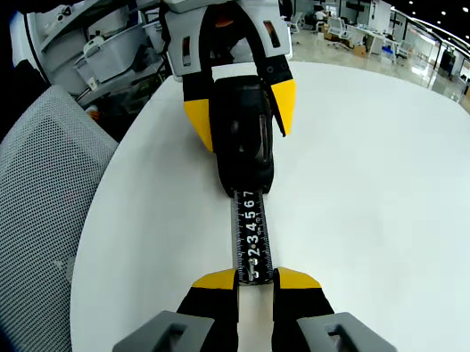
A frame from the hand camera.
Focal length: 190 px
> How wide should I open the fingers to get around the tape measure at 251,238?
About 0.023 m.
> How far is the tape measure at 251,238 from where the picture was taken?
About 0.128 m.
